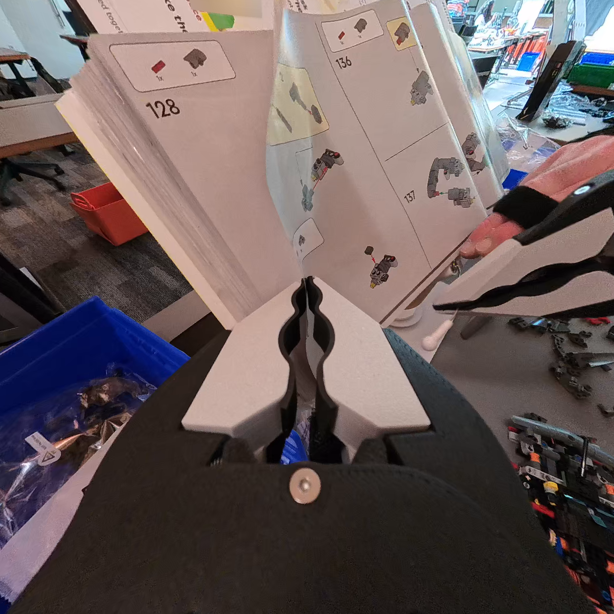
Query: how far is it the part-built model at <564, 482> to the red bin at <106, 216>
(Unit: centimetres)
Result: approx. 215.6 centimetres
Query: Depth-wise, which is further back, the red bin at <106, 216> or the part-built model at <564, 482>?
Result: the red bin
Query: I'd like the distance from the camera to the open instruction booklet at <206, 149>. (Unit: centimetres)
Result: approx. 12.4 centimetres
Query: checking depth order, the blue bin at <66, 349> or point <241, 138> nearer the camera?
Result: point <241, 138>
